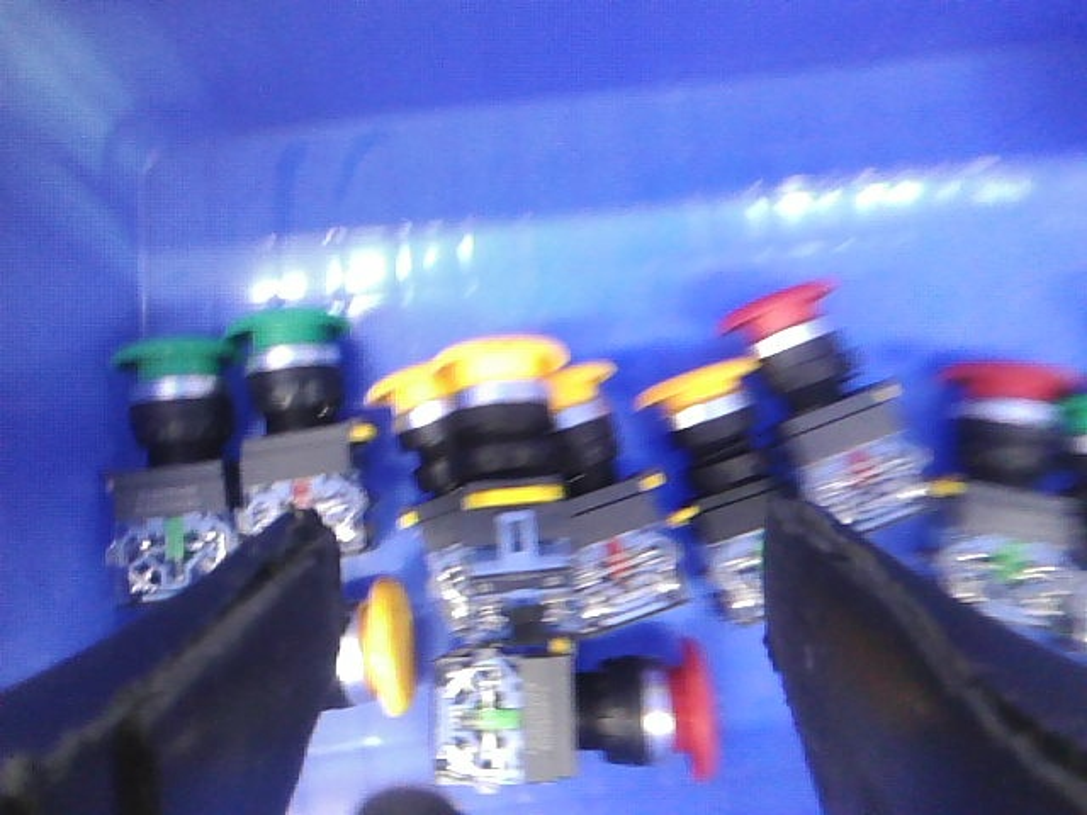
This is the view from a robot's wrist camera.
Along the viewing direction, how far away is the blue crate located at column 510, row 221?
I'd say 29.4 centimeters.
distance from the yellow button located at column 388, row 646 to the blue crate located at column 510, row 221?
Roughly 14.7 centimeters.
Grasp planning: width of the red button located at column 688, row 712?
About 1.3 centimeters across.
